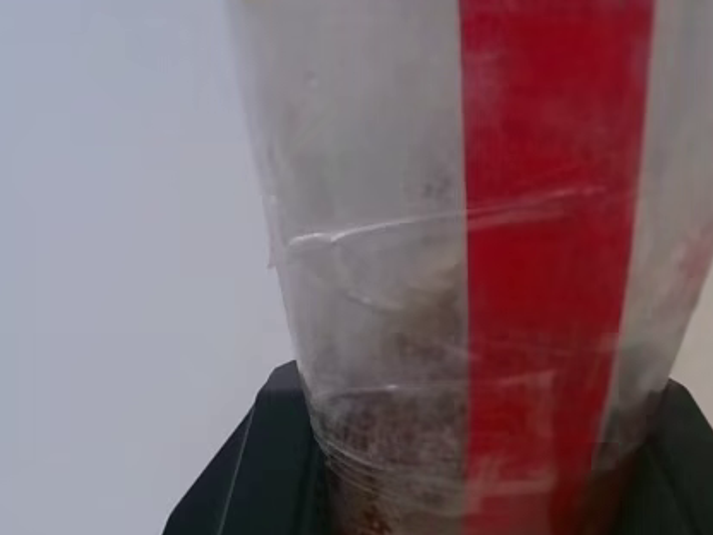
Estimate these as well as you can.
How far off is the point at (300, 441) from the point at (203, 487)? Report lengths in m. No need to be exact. 0.01 m
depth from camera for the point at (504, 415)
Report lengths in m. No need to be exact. 0.06 m
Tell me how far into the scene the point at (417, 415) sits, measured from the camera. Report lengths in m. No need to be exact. 0.06 m
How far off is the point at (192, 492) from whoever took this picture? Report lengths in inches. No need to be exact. 3 in
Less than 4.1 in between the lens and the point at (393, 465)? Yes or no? yes
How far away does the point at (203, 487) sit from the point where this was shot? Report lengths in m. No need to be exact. 0.07 m
